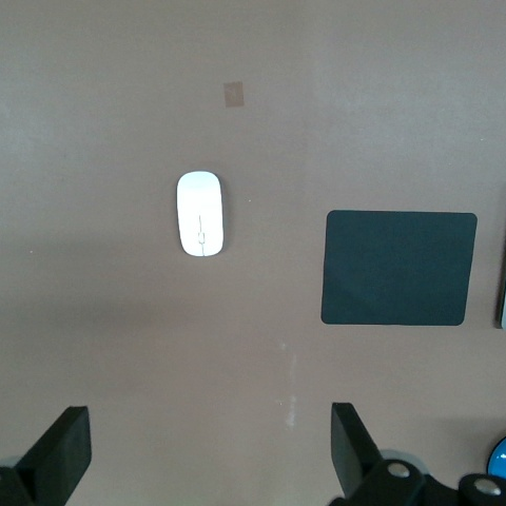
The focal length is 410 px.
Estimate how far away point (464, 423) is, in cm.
61.5
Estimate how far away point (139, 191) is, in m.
0.543
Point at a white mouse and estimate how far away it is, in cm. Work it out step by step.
Pixel: (198, 189)
Opposite edges: (198, 171), (202, 255)
Span in pixels = √((202 − 198)² + (255 − 171)²) = 84 px
Actual span ≈ 11.0 cm
Depth = focal length × actual span ÷ span in pixels = 410 × 11.0 ÷ 84 = 53.7 cm
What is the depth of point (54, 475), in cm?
12.2
